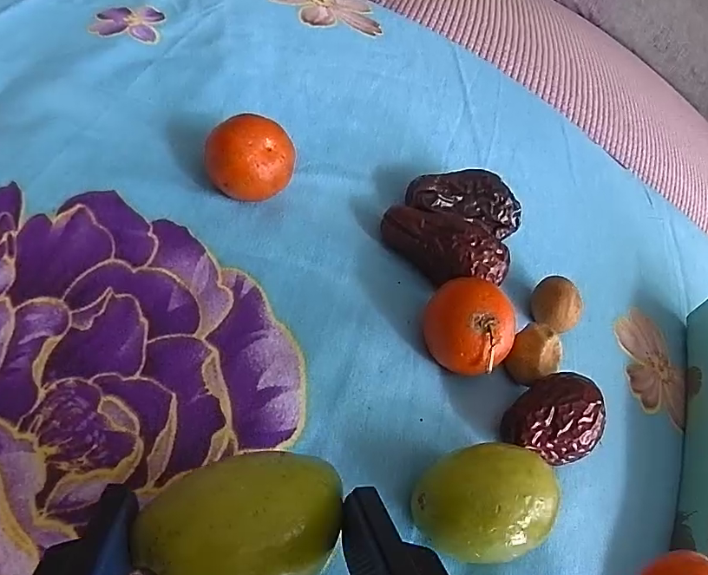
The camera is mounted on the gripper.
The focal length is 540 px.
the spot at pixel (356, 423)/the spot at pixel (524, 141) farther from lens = spot at pixel (524, 141)
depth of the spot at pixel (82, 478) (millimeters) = 124
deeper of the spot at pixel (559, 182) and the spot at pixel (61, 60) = spot at pixel (559, 182)
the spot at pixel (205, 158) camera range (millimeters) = 202
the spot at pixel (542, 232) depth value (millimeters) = 288
